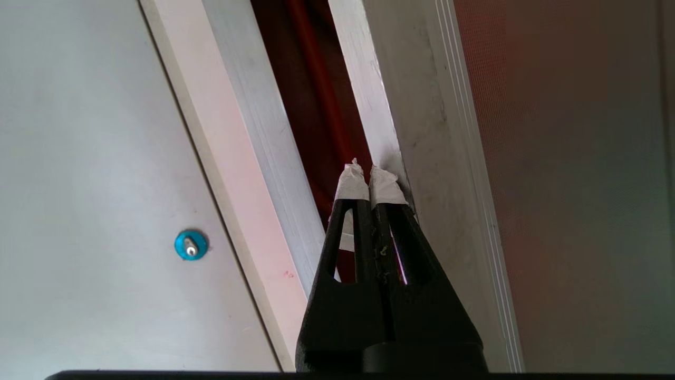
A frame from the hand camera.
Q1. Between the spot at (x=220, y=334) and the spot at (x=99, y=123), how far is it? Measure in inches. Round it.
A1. 14

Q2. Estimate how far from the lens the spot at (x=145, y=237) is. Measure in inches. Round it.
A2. 20

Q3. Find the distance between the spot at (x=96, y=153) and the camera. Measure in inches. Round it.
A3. 19

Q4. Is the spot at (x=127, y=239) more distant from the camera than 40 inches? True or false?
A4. False

